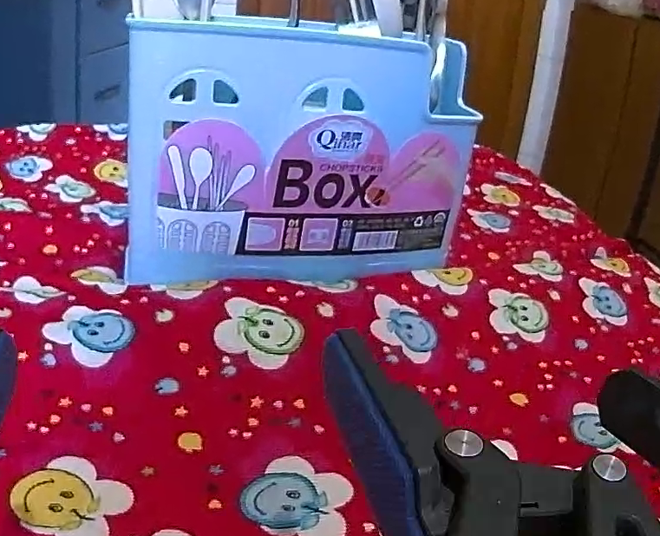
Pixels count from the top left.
What's the distance from my viewpoint to the surface at [261, 499]?
The depth is 6.6 inches.
Which is the more distant of the surface at [64, 33] and the surface at [178, 131]?
I think the surface at [64, 33].
Can you measure the surface at [315, 294] to the surface at [64, 33]?
Roughly 37.5 inches.
How far off is the surface at [315, 294] from whoever took this picture?
10.2 inches.
What's the depth of the surface at [19, 218] in this frame?
Somewhere near 11.5 inches.
I'd like the distance from the camera to the surface at [216, 379].
Close to 8.4 inches.
does the camera sit more than 6 inches from the surface at [515, 474]
Write 1 for yes and 0 for no.
0
